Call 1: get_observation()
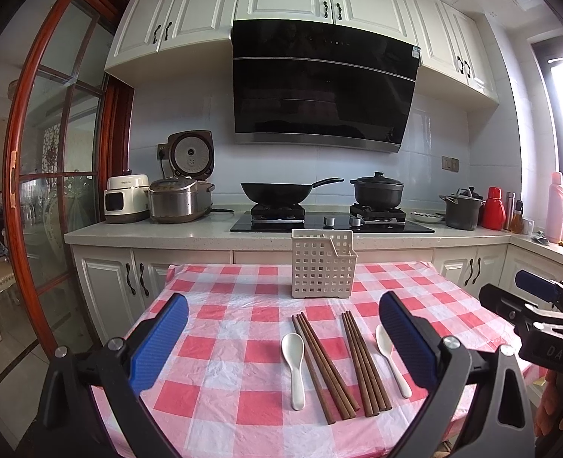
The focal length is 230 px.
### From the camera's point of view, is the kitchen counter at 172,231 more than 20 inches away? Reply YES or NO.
YES

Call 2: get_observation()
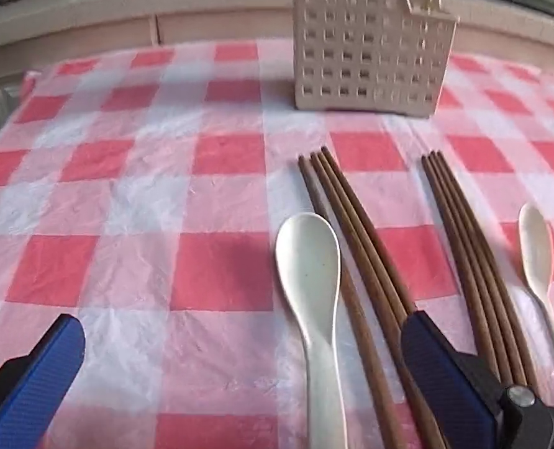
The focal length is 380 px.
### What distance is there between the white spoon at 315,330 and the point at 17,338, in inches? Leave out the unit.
6.6

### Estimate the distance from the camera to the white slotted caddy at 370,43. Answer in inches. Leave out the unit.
11.7

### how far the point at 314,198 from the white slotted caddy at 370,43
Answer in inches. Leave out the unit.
6.0

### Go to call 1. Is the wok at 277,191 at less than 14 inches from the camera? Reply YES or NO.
NO

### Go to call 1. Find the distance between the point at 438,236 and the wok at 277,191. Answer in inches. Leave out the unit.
25.2

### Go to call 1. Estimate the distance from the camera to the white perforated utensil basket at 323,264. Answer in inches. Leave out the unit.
19.4

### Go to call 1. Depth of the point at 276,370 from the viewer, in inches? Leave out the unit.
11.6

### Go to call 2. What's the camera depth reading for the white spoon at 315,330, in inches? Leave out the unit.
7.3

